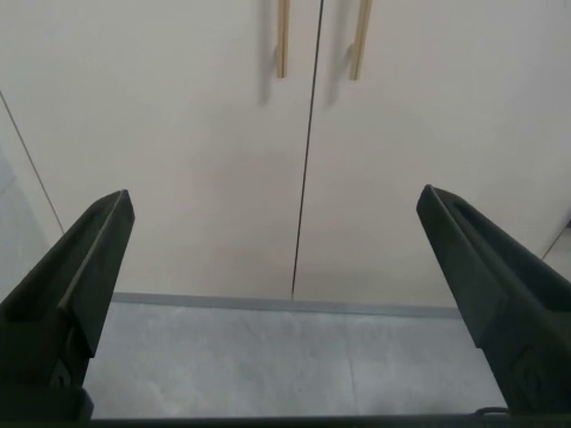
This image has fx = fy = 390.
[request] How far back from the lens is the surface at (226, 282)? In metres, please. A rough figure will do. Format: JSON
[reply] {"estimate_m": 0.68}
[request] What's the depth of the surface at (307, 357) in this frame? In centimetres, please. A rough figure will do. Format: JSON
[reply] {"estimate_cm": 76}
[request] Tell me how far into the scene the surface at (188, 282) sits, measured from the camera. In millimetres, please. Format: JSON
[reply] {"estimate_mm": 680}
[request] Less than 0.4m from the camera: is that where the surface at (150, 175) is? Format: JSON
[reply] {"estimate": false}
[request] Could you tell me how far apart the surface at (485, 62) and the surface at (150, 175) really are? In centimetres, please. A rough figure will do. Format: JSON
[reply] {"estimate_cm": 43}
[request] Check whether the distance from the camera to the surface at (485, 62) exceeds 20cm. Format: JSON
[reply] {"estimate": true}
